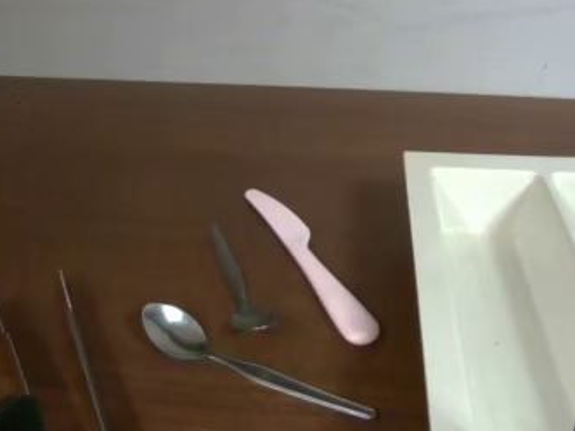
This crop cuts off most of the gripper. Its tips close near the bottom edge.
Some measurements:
I need to move sideways to line up with the spoon at 175,333, and the move is 3.2 inches left.
Measured left/right from the fingertips, the thin metal utensil at 12,353 sits 6.7 inches left.
For the fingertips to be even with the thin metal utensil at 12,353, the arm must advance 7.1 inches.
The camera sees the spoon at 175,333 at a depth of 12.9 inches.
